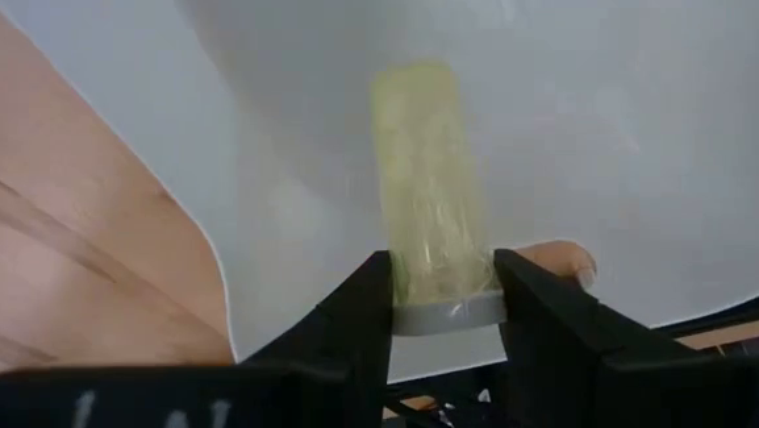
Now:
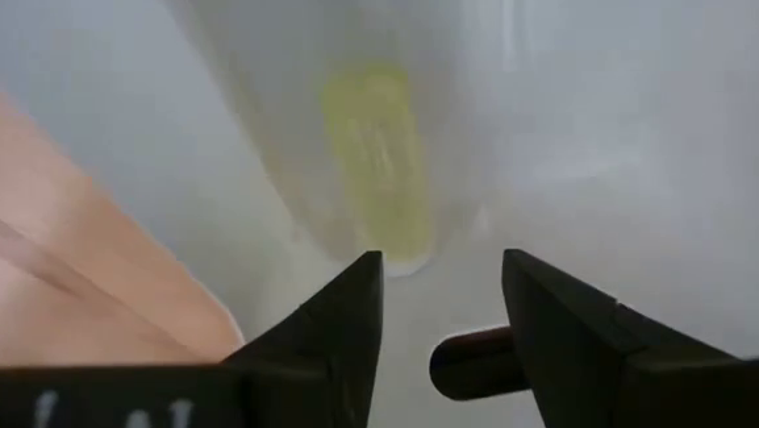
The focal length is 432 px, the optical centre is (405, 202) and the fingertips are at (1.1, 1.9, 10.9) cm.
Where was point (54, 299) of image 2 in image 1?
[97, 285]
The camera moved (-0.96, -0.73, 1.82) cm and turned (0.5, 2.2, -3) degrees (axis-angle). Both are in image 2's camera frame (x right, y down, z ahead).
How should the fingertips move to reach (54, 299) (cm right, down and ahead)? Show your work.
Same point in image 1: (97, 285)
Lens distortion: small
Corrected for the turn = (97, 285) rotated by (-0.5, -2.2, 3) degrees = (67, 274)
Shift in y = 274 - 299 = -25 px
Pixels from centre = 274 - 202 = 72 px
Depth = (focal length * move down - pixels from centre * move ahead) / shift = (432 * (-0.73) - 72 * 1.82) / (-25) = (-315.36 - 131.04) / (-25) = -446.4 / (-25) = 17.9 cm
Right of the camera ≈ -14.8 cm
Down from the camera ≈ 4.1 cm
From the fingertips = (right, down, depth) - fingertips = (-14.8, 4.1, 17.9) - (1.1, 1.9, 10.9) = (-15.9, 2.2, 7.0) cm
Between the fingers? no
